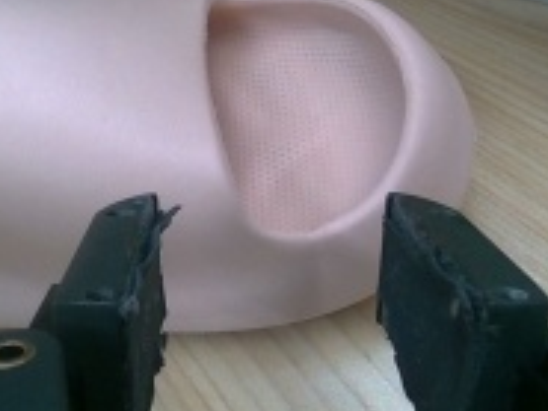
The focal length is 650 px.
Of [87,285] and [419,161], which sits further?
[419,161]

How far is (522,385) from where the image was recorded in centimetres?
7.6

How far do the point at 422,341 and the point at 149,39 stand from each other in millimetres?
98

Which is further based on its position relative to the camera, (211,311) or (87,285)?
(211,311)

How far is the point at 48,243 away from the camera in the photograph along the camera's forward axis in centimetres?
14.6

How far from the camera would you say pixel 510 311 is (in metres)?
0.073

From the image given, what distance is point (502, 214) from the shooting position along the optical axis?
0.176m

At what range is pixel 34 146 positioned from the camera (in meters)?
0.135

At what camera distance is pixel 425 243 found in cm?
8.7

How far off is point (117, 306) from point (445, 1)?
185mm

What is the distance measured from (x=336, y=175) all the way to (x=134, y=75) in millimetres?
55

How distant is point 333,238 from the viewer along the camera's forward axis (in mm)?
142

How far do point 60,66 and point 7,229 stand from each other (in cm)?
3.9

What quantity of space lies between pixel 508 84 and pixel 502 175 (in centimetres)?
3.3

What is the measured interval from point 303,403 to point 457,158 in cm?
6.9

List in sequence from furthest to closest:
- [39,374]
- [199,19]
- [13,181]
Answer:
1. [199,19]
2. [13,181]
3. [39,374]

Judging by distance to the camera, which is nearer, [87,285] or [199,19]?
[87,285]

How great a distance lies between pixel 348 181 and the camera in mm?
160

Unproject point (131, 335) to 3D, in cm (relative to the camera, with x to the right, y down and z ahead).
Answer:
(-1.6, 1.5, 7.3)

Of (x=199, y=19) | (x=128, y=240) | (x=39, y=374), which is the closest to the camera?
(x=39, y=374)

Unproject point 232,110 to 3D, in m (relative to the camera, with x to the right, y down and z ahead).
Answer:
(-0.012, -0.025, 0.173)

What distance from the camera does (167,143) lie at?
13.7cm

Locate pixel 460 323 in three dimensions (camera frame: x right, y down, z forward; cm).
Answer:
(2.1, 1.4, 7.7)
